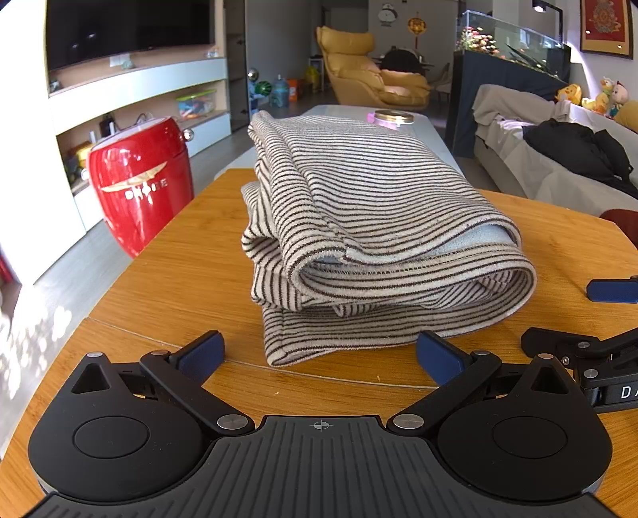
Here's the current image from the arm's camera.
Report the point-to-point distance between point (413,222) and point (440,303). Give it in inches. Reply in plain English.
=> Estimated: 1.9 inches.
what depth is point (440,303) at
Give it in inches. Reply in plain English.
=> Point (440,303) sits about 5.9 inches away.
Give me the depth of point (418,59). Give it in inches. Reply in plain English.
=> It's 123.0 inches away.
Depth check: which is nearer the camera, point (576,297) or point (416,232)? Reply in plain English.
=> Point (416,232), by the look of it.
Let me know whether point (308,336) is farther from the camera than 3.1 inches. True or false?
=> true
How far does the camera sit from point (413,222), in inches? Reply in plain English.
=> Its depth is about 5.2 inches.
